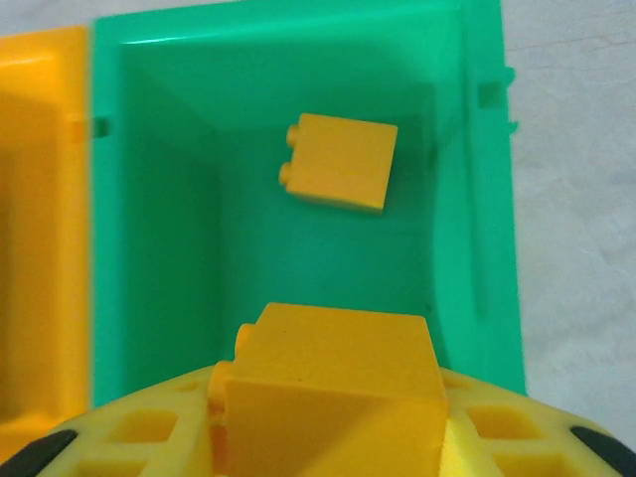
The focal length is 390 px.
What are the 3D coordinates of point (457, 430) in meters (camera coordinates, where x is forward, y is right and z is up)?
(0.061, 0.023, -0.030)

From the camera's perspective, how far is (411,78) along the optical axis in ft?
0.459

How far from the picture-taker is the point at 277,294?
0.606 ft

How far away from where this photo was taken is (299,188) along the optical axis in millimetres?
153

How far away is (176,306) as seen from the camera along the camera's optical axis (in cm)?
14.7

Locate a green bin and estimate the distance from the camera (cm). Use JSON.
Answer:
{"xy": [467, 249], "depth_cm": 10.7}

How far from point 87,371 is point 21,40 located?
4.24 inches

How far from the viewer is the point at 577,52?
17.0 cm

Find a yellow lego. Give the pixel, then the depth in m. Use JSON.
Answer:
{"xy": [333, 382], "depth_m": 0.063}

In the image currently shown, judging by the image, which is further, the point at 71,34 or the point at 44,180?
the point at 44,180

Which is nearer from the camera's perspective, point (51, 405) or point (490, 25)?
point (490, 25)

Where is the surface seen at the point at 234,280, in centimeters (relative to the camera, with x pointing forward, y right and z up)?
(18.7, -3.8, -2.0)

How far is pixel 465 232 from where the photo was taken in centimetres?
10.8

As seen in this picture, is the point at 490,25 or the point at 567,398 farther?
the point at 567,398

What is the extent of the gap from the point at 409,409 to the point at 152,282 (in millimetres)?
102

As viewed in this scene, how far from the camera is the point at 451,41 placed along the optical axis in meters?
0.115

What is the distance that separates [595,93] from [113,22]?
7.50 inches

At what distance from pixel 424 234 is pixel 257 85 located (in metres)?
0.094

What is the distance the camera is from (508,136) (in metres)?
0.101
